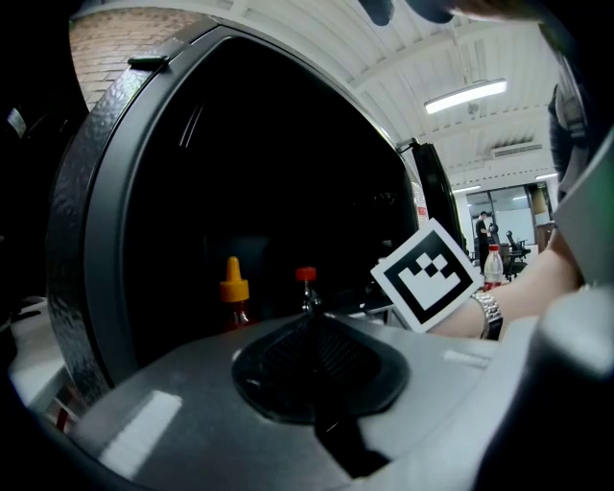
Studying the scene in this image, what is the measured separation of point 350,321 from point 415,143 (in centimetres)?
33.5

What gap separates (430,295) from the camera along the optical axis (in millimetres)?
92

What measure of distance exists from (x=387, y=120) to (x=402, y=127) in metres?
0.352

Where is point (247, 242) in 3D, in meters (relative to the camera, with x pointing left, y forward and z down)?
(0.156, 0.347, 0.001)

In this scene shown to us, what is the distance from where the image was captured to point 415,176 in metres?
2.595

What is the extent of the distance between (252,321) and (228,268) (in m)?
0.063

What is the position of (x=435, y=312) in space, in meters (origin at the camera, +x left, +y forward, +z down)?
(-0.099, 0.088, 0.056)

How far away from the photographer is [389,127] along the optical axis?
190.1 centimetres

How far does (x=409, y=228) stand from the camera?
234 mm

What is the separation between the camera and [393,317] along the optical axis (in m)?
0.106

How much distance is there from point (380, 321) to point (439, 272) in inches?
2.61

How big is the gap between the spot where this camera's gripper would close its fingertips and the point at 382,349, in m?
0.064

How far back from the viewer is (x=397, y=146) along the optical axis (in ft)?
0.742

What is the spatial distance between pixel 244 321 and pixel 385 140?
30.7 cm

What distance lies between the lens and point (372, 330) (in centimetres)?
6.9

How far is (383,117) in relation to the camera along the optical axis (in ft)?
5.601

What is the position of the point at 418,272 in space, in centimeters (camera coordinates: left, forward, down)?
(-8.5, 9.8, 2.4)

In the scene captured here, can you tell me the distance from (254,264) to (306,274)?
8.39 inches

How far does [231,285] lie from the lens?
0.133 meters
